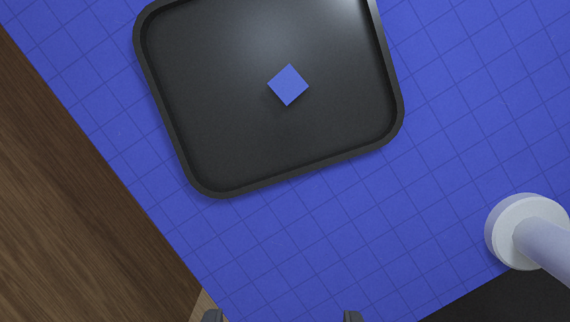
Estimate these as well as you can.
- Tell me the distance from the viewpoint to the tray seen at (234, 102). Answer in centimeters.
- 41.2 centimeters, roughly.
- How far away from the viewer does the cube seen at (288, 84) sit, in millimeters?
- The cube seen at (288, 84) sits about 378 millimeters away.
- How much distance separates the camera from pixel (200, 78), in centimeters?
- The camera is 40.7 centimeters from pixel (200, 78).
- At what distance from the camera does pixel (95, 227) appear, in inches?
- Maybe 32.4 inches.
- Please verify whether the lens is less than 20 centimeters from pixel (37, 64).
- No.
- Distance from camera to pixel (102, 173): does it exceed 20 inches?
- Yes.
